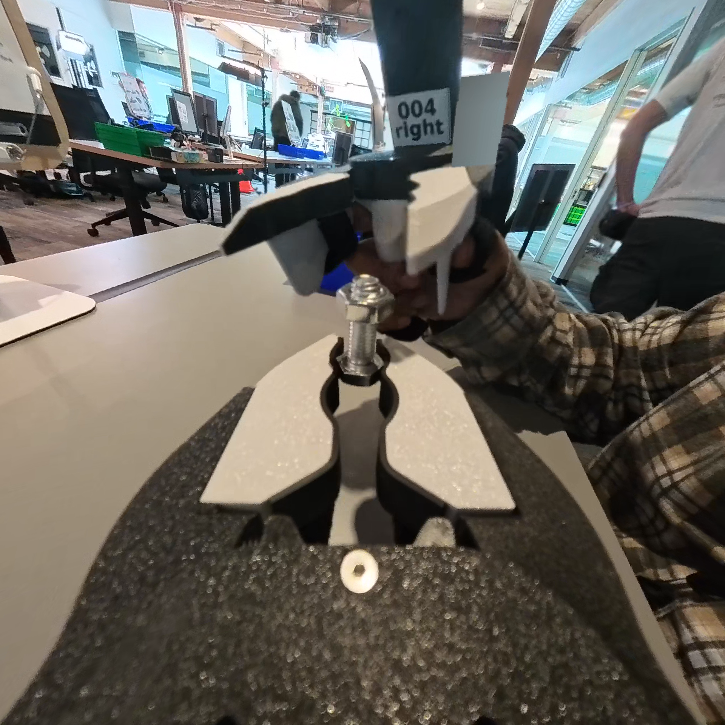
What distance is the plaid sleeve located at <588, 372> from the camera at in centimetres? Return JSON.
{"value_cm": 30.8}
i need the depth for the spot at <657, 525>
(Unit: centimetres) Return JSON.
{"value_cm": 24.6}
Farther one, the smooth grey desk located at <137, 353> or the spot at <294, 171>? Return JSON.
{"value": "spot at <294, 171>"}
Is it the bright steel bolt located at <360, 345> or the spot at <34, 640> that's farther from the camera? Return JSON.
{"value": "spot at <34, 640>"}
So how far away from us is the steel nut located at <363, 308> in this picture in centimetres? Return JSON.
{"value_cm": 9.3}
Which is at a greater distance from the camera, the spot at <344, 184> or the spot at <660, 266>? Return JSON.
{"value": "spot at <660, 266>"}
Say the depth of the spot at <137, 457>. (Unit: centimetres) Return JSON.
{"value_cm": 22.3}
